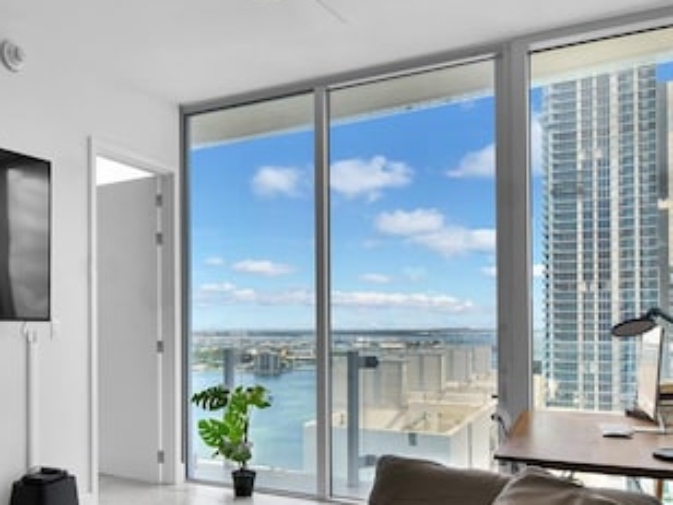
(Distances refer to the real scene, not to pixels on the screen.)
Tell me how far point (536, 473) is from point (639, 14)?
9.72 ft

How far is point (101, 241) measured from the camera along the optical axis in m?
5.27

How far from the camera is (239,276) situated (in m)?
4.96

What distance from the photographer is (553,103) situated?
13.9 ft

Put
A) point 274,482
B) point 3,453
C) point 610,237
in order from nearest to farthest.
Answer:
point 3,453
point 610,237
point 274,482

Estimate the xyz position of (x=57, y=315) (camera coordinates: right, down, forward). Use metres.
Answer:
(-1.57, 0.35, 3.85)

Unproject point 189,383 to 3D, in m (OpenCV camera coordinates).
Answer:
(-1.07, 0.95, 5.03)

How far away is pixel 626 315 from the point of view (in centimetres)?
395

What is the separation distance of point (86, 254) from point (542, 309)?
259 cm

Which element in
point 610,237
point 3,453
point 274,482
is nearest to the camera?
point 3,453

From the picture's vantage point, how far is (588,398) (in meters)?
3.98

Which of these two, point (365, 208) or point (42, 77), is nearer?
point (42, 77)

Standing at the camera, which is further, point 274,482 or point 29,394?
point 274,482

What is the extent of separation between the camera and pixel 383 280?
179 inches

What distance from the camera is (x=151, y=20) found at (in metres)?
3.71

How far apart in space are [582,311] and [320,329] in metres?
1.53

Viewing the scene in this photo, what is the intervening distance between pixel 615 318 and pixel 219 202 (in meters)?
2.60

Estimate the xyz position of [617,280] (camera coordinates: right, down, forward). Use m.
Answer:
(1.41, 0.16, 3.99)

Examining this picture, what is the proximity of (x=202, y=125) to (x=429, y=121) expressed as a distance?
5.39ft

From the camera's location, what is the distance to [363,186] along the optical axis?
4.63 metres

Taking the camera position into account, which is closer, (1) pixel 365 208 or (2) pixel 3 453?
(2) pixel 3 453

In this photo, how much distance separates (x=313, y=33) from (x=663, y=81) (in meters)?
1.78

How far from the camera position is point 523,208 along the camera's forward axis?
4.18 m
